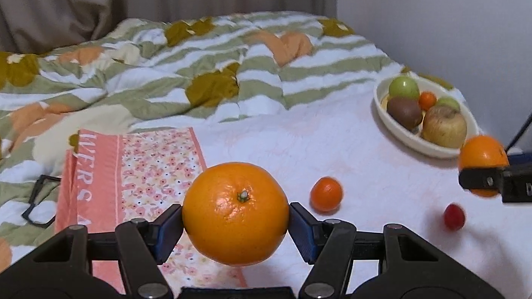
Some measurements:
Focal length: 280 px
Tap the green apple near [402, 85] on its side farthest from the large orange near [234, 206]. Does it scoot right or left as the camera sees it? left
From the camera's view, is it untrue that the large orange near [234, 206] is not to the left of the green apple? yes
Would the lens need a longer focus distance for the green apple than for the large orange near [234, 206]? yes
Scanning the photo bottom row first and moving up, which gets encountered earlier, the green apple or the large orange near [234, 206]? the large orange
